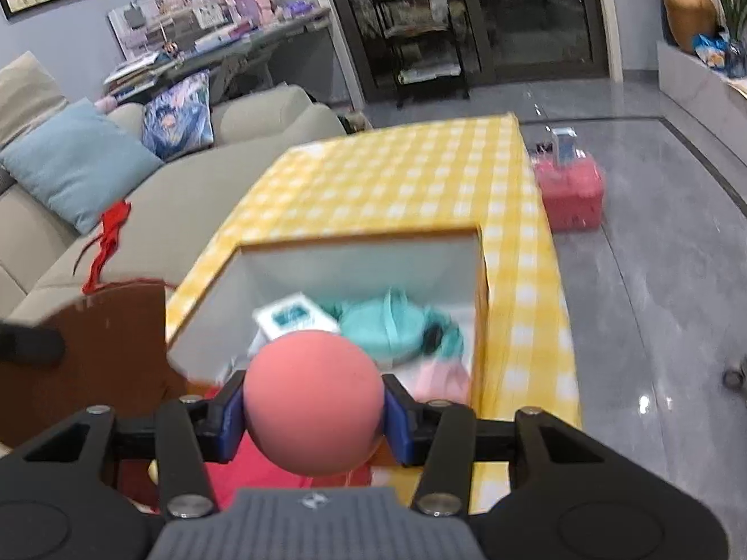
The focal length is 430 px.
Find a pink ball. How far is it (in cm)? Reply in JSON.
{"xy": [315, 398], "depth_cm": 12.4}
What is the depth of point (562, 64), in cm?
206.3
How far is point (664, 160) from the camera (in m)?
1.183
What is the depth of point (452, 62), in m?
2.258
